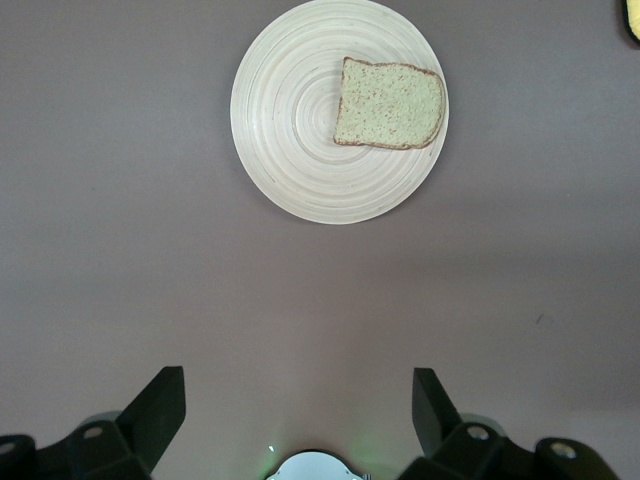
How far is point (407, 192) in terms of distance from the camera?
0.566 meters

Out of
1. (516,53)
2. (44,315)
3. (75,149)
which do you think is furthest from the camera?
(44,315)

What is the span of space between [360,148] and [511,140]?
22.5 cm

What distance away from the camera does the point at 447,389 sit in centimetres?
66.9

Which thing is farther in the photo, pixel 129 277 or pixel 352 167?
pixel 129 277

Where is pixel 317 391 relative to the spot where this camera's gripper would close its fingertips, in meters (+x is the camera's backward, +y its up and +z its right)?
(-0.516, -0.197, 0.000)

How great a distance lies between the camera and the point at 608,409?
2.181ft

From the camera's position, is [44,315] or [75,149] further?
[44,315]

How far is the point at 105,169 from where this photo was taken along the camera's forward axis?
606mm

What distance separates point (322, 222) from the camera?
0.595 m

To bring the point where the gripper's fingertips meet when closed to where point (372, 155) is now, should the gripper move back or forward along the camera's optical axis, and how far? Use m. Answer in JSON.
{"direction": "forward", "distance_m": 0.408}

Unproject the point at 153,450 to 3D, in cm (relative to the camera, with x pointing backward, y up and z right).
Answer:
(-12.6, -6.8, -5.6)

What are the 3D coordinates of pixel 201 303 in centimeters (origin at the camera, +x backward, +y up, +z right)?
(-65.1, -10.0, -20.5)

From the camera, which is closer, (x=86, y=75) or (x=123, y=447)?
(x=123, y=447)

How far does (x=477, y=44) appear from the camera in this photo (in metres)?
0.546

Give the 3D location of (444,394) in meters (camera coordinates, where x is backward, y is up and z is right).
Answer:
(-0.129, -0.050, 0.041)

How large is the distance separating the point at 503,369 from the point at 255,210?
0.495 m

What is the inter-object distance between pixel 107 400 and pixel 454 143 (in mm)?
746

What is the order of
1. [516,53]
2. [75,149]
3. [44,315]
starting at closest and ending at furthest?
1. [516,53]
2. [75,149]
3. [44,315]

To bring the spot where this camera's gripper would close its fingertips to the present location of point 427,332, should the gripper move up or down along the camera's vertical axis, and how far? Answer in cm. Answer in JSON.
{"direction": "down", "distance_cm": 8.5}

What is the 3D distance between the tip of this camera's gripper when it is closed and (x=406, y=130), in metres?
0.446

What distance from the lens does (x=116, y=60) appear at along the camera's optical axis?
1.866 feet

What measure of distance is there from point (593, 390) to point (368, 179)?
1.746ft

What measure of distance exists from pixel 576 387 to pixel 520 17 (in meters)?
0.596

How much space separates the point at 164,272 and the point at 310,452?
1.350ft

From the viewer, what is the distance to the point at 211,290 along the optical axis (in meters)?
0.646

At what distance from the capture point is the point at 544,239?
0.603 metres
